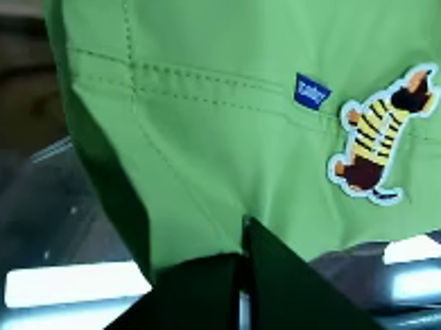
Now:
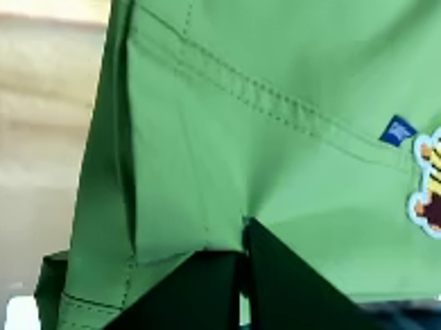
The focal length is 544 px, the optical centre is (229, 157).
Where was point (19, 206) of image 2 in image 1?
out of view
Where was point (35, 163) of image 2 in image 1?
out of view
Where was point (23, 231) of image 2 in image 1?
out of view
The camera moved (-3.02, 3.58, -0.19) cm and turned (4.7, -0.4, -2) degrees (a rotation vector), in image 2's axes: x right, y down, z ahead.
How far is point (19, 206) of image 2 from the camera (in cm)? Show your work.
Same point in image 1: out of view, so can't triangulate
Depth ≈ 18.1 cm
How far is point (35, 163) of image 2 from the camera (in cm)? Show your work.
Same point in image 1: out of view, so can't triangulate
Depth ≈ 17.9 cm
